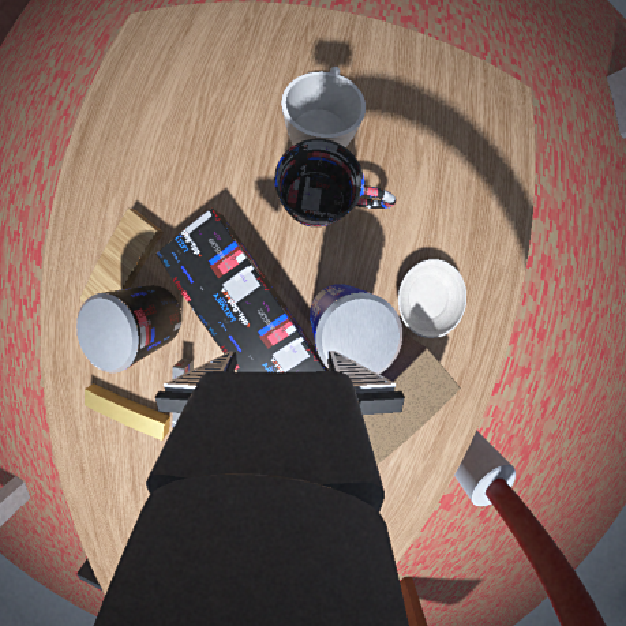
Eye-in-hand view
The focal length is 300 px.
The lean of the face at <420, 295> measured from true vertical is 90 deg.
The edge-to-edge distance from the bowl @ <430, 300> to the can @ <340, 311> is 0.030 metres.
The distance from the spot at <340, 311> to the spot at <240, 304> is 0.115 metres.
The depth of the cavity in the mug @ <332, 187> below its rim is 0.076 metres.
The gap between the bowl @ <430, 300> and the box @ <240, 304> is 0.098 metres.
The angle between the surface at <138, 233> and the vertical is 90 deg.
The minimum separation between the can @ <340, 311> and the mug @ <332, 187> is 0.059 metres.
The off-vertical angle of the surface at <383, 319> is 90 deg.
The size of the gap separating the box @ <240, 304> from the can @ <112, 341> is 0.025 metres.
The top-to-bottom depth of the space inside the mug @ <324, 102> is 0.066 metres.
